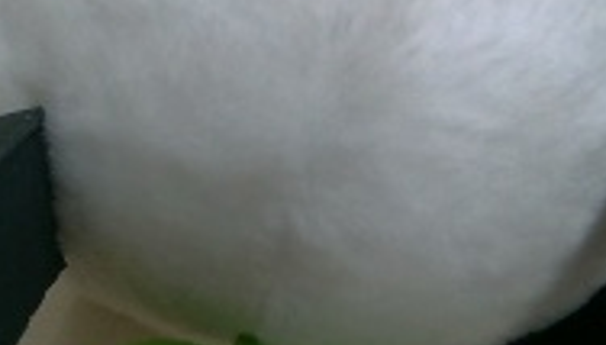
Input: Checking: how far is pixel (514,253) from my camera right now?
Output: Approx. 8 cm
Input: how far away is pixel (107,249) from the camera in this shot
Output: Approx. 9 cm
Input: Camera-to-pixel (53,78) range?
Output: Approx. 8 cm
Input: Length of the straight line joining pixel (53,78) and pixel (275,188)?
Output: Approx. 3 cm
